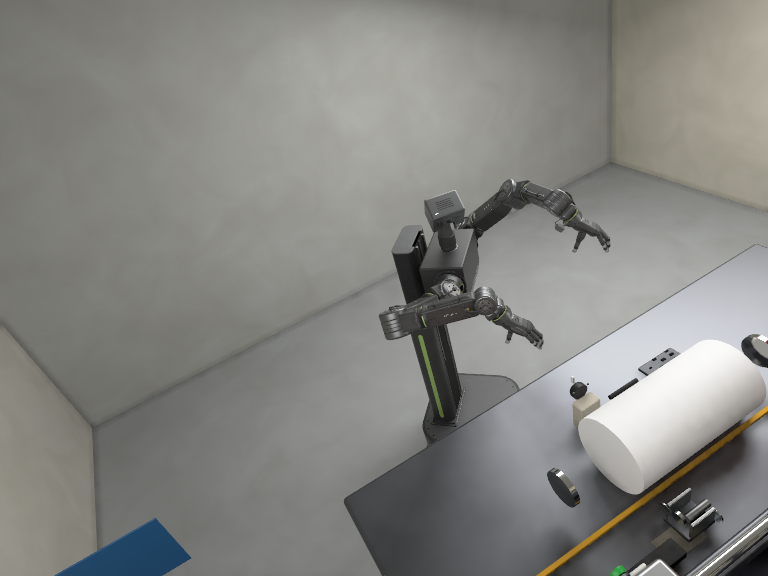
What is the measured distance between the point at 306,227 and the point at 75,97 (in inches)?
58.69

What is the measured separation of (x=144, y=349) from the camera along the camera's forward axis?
11.422ft

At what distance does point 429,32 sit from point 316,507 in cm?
289.7

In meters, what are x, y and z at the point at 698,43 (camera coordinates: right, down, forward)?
(2.072, -1.610, 3.529)

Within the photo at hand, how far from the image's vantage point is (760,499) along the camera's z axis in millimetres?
1453

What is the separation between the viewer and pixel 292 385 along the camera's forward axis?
341.4 centimetres

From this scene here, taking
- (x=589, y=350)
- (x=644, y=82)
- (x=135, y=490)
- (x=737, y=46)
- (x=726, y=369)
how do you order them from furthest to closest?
(x=644, y=82)
(x=737, y=46)
(x=135, y=490)
(x=589, y=350)
(x=726, y=369)

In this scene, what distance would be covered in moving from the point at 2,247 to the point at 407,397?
7.694 ft

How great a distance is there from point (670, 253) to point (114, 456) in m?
3.779

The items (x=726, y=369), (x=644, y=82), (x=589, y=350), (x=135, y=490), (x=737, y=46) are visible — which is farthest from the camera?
(x=644, y=82)

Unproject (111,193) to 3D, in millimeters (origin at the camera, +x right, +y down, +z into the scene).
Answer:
(-1520, -527, 2988)

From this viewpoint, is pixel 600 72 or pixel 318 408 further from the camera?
pixel 600 72

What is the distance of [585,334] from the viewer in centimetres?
315.3

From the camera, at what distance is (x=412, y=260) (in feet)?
6.660

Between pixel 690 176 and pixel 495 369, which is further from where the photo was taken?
pixel 690 176

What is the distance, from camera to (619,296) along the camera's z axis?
333.8 cm

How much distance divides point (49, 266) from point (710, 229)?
415.4cm

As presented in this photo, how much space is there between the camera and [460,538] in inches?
61.69

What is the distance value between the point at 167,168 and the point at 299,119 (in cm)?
83.1

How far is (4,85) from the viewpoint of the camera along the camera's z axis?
2.568m

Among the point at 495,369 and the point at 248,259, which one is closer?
the point at 495,369

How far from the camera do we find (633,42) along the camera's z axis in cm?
395.6

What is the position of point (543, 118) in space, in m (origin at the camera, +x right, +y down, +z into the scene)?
(1.235, -1.312, 4.148)
